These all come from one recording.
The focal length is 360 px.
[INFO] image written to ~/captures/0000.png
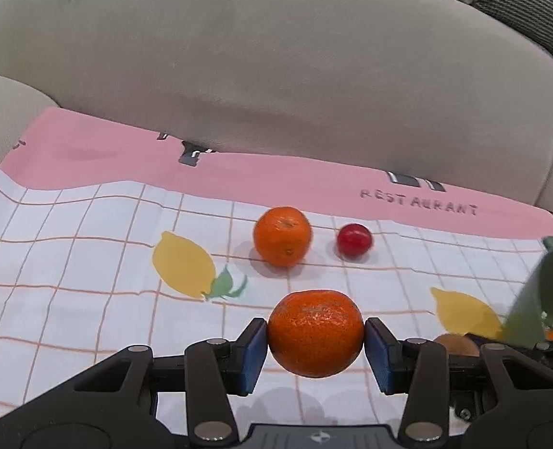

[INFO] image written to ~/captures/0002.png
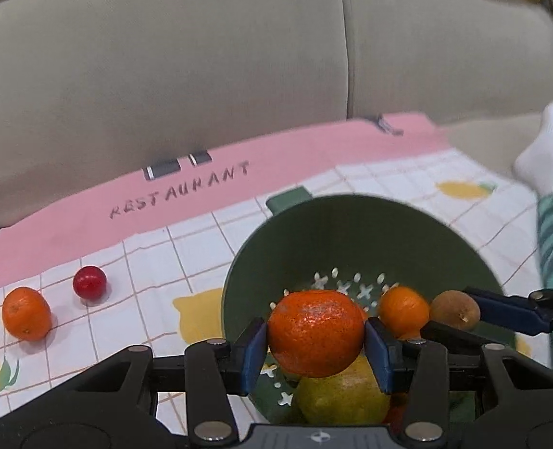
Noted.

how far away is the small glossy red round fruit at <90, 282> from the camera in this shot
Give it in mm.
276
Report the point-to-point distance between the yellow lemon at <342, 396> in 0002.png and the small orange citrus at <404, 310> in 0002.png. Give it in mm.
94
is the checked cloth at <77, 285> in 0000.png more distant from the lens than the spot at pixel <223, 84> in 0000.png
No.
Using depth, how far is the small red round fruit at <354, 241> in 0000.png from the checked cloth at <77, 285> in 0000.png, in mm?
230
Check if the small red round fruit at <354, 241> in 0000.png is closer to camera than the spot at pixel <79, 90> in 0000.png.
Yes.
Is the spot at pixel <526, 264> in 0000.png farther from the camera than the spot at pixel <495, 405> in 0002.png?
Yes.
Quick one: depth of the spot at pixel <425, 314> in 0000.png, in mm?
270
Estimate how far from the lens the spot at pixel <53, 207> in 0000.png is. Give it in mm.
300
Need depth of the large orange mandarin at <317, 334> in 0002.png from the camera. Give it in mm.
130
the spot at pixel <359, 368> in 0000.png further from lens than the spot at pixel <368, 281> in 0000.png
No.
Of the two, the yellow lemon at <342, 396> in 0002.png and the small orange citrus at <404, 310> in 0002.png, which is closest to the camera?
yellow lemon
